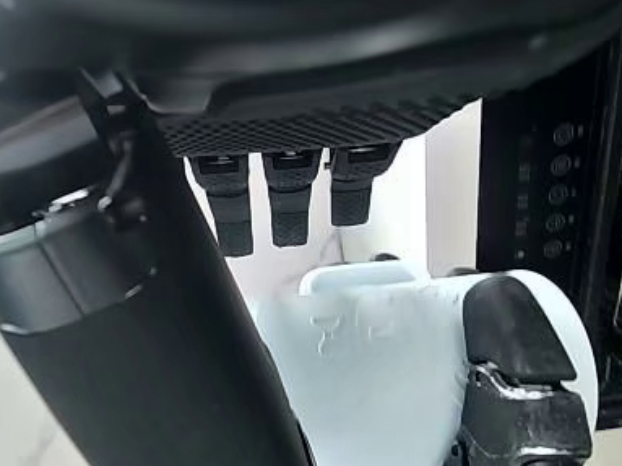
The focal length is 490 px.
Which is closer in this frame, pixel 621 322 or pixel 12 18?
pixel 12 18

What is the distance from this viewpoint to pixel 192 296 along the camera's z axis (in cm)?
7.1

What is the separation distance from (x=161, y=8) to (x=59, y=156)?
0.023 meters

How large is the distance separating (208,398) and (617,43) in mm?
460

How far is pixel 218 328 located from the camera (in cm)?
7.5

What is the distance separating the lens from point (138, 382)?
0.068 m

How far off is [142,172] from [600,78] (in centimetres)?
45.7

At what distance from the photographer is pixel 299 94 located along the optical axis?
6.3 cm

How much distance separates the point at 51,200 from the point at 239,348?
3.7 cm

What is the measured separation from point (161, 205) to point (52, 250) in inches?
0.62

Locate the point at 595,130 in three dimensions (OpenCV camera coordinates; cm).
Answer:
(22.6, -8.0, 45.4)

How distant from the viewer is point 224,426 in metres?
0.078

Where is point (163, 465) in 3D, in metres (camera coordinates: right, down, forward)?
(-0.024, 0.038, 0.075)

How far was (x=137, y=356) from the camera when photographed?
0.067 m

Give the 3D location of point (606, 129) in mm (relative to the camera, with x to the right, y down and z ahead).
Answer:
(235, -81, 455)

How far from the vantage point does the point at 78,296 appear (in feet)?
0.201

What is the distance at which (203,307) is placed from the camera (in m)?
0.072

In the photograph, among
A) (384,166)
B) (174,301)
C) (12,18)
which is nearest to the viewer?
(12,18)

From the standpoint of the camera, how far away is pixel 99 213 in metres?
0.060

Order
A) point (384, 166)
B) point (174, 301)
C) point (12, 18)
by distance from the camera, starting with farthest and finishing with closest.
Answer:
1. point (384, 166)
2. point (174, 301)
3. point (12, 18)

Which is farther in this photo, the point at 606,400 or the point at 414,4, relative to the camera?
the point at 606,400

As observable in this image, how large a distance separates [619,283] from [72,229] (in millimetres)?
561

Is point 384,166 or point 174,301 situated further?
point 384,166
